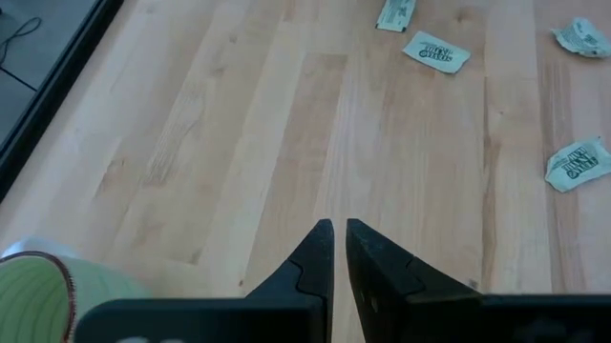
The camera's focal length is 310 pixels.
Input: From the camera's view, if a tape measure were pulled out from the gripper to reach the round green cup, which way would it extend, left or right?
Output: Left.
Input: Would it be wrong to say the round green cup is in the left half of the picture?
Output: No.
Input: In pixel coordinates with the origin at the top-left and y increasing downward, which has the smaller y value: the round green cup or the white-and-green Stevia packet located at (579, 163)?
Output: The white-and-green Stevia packet.
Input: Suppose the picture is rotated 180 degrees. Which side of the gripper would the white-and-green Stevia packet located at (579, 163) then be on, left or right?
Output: Left.
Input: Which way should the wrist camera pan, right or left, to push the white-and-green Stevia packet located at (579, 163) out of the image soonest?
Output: Left.
